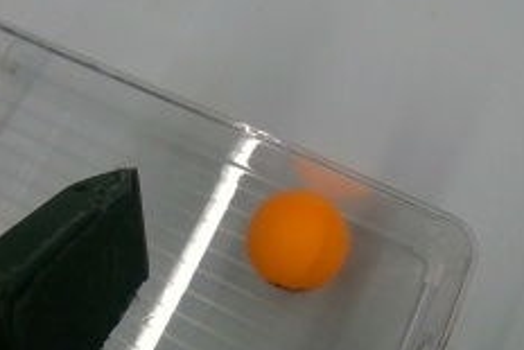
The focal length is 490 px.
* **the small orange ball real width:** 3.9 cm
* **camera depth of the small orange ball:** 18.3 cm
